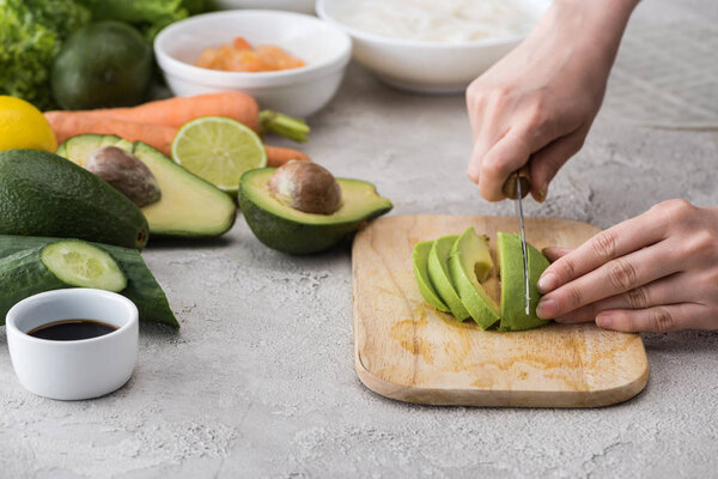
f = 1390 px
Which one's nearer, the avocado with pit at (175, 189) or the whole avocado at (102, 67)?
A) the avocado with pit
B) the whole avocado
A
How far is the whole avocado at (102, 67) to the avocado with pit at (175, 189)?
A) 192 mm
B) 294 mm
A
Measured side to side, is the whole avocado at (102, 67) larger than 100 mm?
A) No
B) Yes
A
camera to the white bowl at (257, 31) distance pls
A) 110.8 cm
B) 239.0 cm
A
